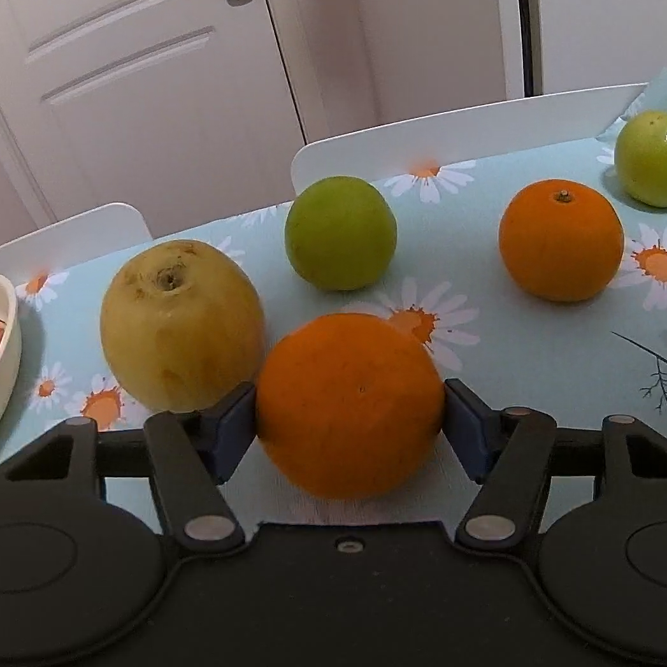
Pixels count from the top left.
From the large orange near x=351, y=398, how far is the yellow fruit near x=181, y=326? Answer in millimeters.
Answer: 75 mm
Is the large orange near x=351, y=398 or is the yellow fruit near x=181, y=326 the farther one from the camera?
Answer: the yellow fruit
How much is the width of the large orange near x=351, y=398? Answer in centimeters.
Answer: 5.3 cm
